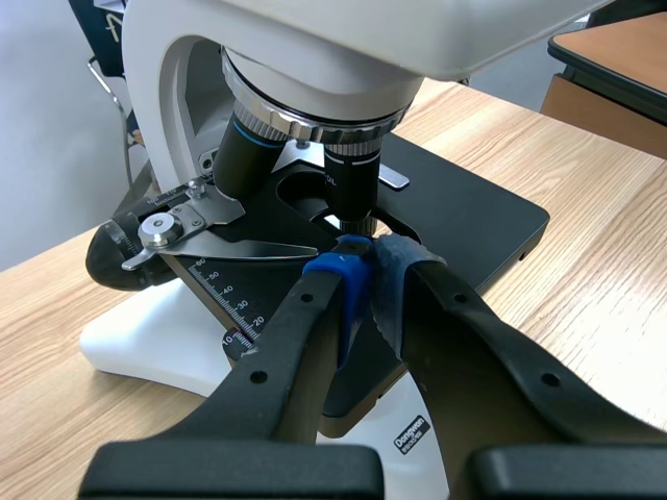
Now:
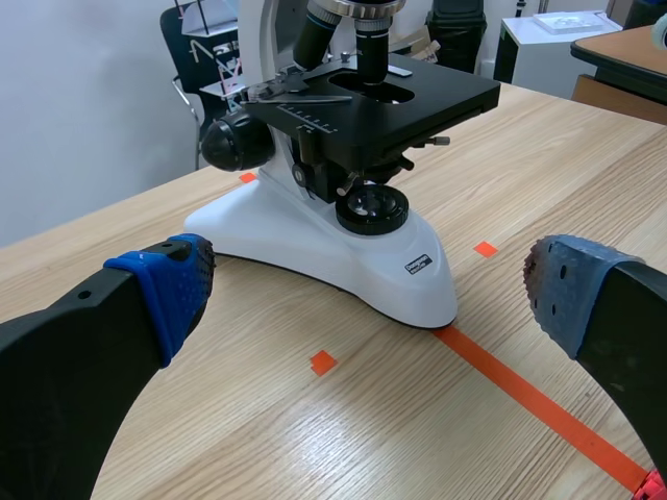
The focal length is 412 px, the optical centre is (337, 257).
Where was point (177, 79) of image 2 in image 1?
[94, 61]
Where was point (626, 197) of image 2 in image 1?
[639, 267]
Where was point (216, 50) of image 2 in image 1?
hidden
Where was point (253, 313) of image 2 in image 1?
hidden
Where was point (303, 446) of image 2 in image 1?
out of view
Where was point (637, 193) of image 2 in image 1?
[649, 261]
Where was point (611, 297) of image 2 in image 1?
on the gripper
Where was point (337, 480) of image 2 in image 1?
out of view
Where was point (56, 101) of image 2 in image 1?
out of view
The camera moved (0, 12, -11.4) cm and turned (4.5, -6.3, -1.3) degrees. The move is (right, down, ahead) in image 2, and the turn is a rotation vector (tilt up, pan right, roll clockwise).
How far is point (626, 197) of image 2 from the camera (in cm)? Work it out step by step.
Same point in image 1: (639, 267)
Lens distortion: small
Corrected for the turn = (639, 267) rotated by (-4.5, 6.3, 1.3) degrees = (717, 310)
Shift in y = 310 − 197 = 113 px
Pixels from centre = 310 − 257 = 53 px
Depth = (focal length × move down − pixels from centre × move ahead) ÷ shift = (412 × 12 − 53 × (-11.4)) ÷ 113 = (4944 − (-604.2)) ÷ 113 = 5548.2 ÷ 113 = 49.1 cm
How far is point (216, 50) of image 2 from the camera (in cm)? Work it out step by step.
Same point in image 1: hidden, so can't triangulate
Depth by eye ≈ 122.9 cm
